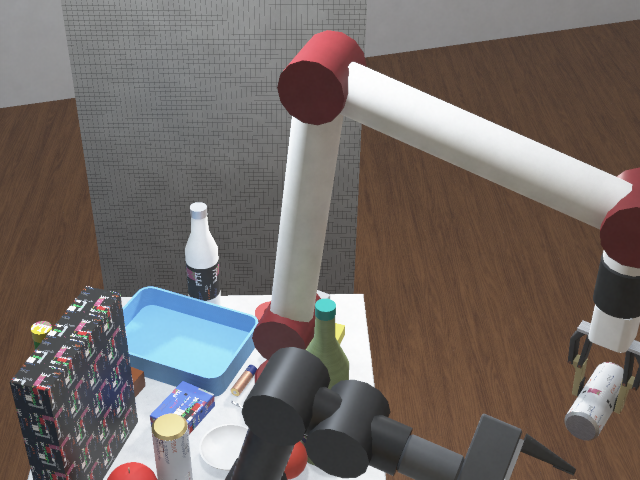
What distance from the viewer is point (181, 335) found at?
5.752 ft

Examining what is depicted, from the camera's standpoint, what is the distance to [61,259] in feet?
11.242

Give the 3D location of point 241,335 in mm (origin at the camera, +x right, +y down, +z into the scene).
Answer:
(-145, 176, 1756)

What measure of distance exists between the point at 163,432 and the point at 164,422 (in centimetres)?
2.0

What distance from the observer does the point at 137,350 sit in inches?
67.67

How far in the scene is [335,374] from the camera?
1404mm

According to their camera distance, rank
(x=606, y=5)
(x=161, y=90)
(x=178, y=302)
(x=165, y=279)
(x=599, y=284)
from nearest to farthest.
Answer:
1. (x=599, y=284)
2. (x=178, y=302)
3. (x=161, y=90)
4. (x=165, y=279)
5. (x=606, y=5)

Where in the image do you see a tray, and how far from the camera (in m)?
(187, 339), 1.745 m

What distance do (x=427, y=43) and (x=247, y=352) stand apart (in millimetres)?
3501

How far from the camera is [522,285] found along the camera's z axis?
3346 mm

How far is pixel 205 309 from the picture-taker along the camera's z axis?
177.4cm

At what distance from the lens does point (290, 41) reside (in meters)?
1.862

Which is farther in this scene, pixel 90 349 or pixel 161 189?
pixel 161 189

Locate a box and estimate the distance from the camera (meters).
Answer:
(78, 392), 1.343 meters

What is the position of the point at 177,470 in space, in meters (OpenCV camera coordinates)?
(-0.212, 0.343, 1.420)

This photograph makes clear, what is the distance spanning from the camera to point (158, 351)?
1717 millimetres

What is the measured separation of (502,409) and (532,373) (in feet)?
0.644

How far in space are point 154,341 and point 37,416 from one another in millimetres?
457

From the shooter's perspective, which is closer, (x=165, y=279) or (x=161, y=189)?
(x=161, y=189)
